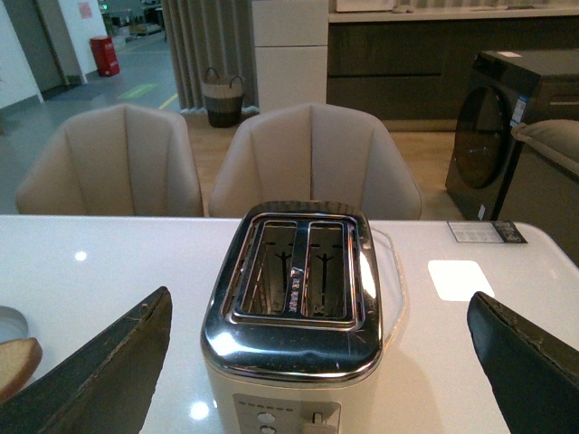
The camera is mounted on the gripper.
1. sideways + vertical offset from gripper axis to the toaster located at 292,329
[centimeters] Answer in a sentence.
Aligning the claw with the toaster located at 292,329 in the gripper's own frame takes 0.6cm left and 14.5cm down.
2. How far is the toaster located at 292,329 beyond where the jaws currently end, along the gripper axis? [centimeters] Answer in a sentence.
In the gripper's forward direction, the gap from the tips to the toaster located at 292,329 measures 12.6cm.
